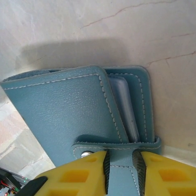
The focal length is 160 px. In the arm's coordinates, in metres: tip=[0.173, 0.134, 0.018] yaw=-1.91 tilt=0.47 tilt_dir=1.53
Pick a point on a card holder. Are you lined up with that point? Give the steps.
Card holder: at (62, 110)
Spot straight below the gripper: (123, 159)
Error right in the picture: about -0.032 m
Error up in the picture: about 0.029 m
Picture right, in the arm's axes = (cos(yaw), sin(yaw)) = (cos(-1.91), sin(-1.91)) = (-0.333, -0.943)
Picture up, in the arm's axes = (-sin(yaw), cos(yaw)) = (0.943, -0.333)
Move = error right * picture right + error up * picture up = -0.032 * (-0.333, -0.943) + 0.029 * (0.943, -0.333) = (0.038, 0.021) m
Goal = tip + move = (0.173, 0.134) + (0.038, 0.021) = (0.211, 0.155) m
Distance to move = sqrt(0.038^2 + 0.021^2) = 0.043 m
Lined up (within 0.02 m)? 0.043 >= 0.02, so no
